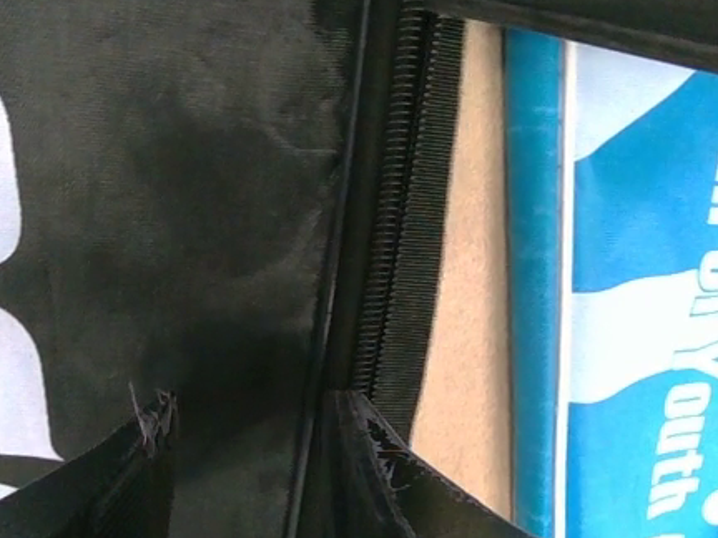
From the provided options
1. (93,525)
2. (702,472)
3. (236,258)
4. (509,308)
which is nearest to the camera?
(93,525)

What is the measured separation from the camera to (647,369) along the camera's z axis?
0.19 meters

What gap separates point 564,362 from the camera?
6.80 inches

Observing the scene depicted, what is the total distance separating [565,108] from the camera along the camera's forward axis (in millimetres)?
158

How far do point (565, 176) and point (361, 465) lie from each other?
0.290ft

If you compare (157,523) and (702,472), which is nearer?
(157,523)

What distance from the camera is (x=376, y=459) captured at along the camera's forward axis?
0.10 metres

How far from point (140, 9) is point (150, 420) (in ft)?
0.25

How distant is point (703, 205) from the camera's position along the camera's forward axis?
7.11 inches

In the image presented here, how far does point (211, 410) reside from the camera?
0.15 m

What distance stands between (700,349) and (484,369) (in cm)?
5.9

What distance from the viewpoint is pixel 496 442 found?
18.9cm

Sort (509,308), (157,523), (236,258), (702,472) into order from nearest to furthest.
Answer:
(157,523)
(236,258)
(509,308)
(702,472)

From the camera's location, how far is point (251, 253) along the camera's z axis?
148 mm

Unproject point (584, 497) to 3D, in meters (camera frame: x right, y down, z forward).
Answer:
(0.057, 0.059, 0.185)

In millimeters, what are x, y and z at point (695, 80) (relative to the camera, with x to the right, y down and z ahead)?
(78, -44, 172)

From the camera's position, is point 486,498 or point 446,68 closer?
point 446,68

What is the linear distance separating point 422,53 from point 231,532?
0.11m

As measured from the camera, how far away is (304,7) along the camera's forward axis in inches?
5.48

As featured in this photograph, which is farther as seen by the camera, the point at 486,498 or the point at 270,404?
the point at 486,498

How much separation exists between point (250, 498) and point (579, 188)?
0.10 metres

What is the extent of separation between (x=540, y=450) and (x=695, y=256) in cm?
6.1

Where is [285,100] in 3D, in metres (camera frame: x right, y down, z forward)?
(-0.015, -0.034, 0.143)
